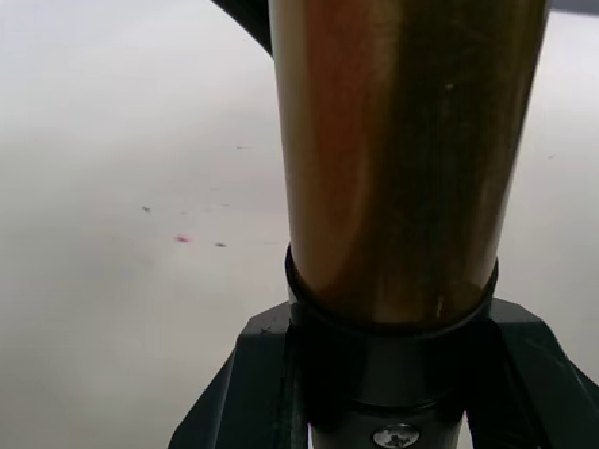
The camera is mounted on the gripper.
Prompt: Quick one: depth of the hand pump at pixel (403, 123)? Round it.
Response: 5 cm

Prompt: From the camera, how far is pixel (294, 207)? Round it.
Response: 7 cm

Prompt: How far from the camera would you say pixel (372, 365) is? Round it.
Response: 7 cm

Prompt: Is pixel (454, 281) less than 5 cm away from where the picture was taken?
Response: No

Prompt: Looking at this photo, what's the depth of pixel (212, 260)? Round it.
Response: 21 cm

Prompt: Distance, pixel (454, 281) to the hand pump at pixel (403, 123)? Round it.
Response: 2 cm

